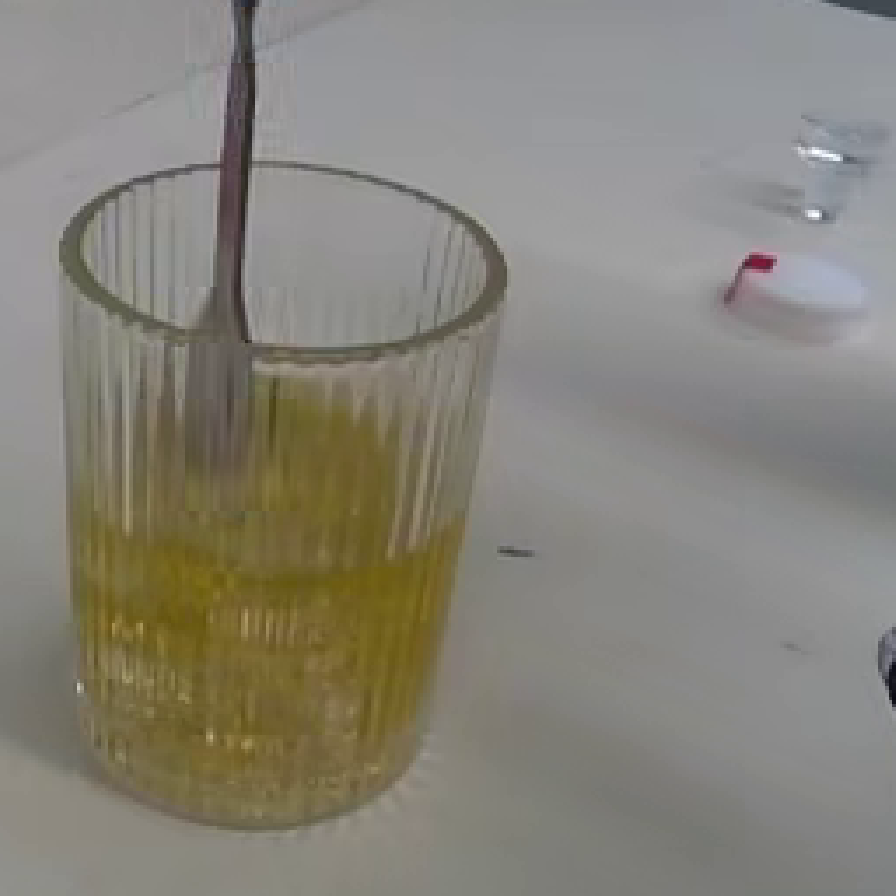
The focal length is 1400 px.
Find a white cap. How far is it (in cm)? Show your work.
Location: (799, 295)
Edge pixels: (736, 274), (866, 317)
Size in pixels = √((866 - 736)² + (317 - 274)²) = 137 px
Physical size ≈ 3.8 cm
Distance from the camera = focal length · physical size / size in pixels = 1400 · 3.8 / 137 = 38.8 cm
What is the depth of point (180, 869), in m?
0.234
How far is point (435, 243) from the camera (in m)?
0.232
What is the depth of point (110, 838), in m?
0.238
